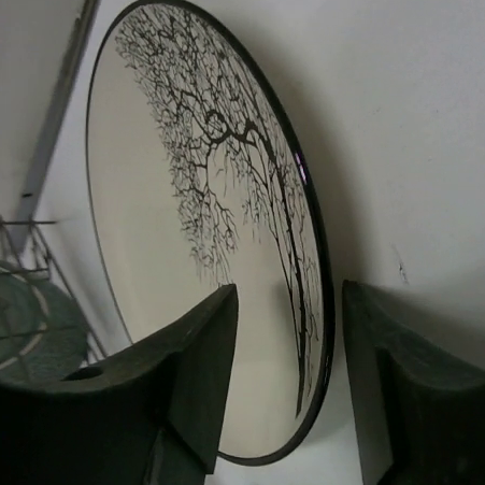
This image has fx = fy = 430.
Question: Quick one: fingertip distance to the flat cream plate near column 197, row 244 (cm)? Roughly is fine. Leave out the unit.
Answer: 7

